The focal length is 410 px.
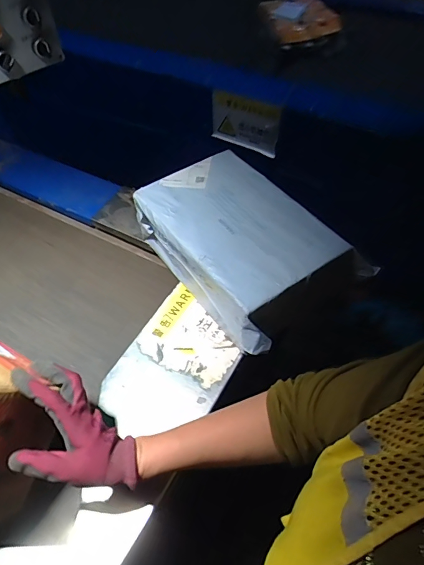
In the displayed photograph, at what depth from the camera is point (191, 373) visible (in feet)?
1.91

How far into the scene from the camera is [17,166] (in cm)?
89.8

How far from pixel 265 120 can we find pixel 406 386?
3.119 feet

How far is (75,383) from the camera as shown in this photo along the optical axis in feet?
1.50

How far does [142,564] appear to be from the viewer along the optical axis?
2.143ft

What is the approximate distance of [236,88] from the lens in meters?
1.06

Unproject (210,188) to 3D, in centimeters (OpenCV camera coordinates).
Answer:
(-0.2, -15.0, 64.8)

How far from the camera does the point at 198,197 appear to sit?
64.1 centimetres

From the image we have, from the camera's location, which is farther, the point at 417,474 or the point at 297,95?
the point at 297,95

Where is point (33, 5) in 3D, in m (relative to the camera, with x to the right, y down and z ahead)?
(-0.284, -0.443, 0.651)

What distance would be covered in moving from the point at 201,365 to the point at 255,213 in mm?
237

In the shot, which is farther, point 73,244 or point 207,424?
point 73,244

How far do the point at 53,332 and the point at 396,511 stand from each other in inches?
22.14

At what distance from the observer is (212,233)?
0.59 metres

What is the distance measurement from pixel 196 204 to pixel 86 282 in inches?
9.81

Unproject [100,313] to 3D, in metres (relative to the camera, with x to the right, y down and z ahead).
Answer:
(-0.189, 0.052, 0.688)

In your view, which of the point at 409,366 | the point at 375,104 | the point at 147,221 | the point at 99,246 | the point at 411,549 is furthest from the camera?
the point at 375,104

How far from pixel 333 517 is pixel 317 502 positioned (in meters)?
0.02

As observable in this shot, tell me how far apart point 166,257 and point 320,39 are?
3.089 feet

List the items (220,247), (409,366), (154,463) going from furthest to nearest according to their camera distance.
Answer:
(220,247) > (154,463) > (409,366)

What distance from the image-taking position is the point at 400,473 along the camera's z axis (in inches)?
10.18

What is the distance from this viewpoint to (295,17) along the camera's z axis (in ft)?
4.36

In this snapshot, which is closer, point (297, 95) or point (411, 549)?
point (411, 549)
